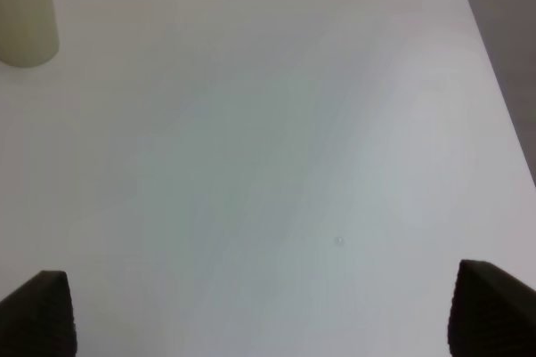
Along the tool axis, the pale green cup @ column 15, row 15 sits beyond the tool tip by 13.2 inches.
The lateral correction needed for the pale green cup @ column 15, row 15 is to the left.
